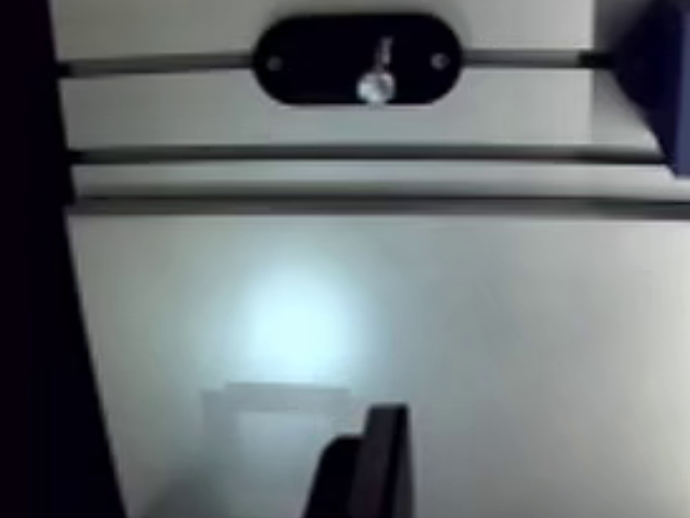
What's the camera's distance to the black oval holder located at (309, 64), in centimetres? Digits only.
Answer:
47.3
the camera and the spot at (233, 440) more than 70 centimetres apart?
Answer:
nope
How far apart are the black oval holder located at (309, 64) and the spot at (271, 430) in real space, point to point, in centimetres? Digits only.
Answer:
21.7
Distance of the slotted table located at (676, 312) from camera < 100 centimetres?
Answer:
yep
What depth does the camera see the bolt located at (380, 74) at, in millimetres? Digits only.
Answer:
434
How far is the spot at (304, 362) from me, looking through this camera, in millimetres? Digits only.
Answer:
543
